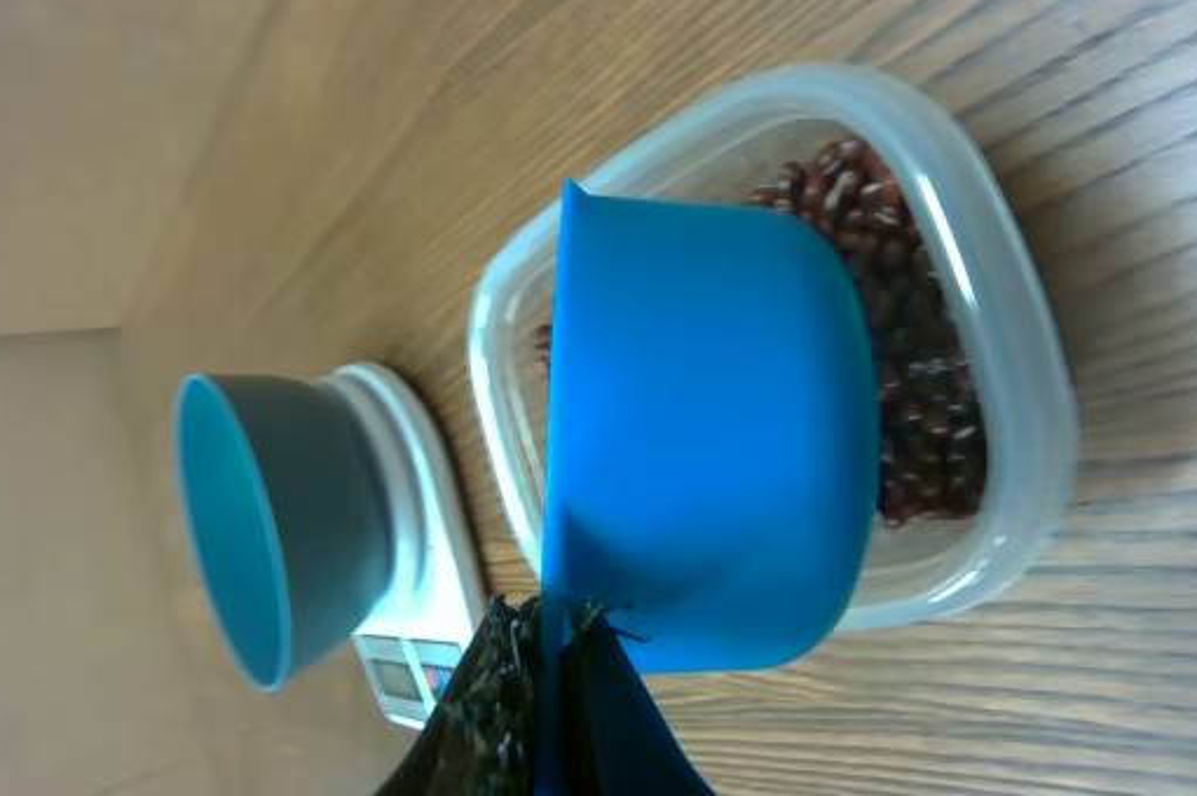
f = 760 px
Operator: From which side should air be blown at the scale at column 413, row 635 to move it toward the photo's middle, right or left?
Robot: left
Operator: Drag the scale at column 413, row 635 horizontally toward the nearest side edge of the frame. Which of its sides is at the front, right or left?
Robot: left
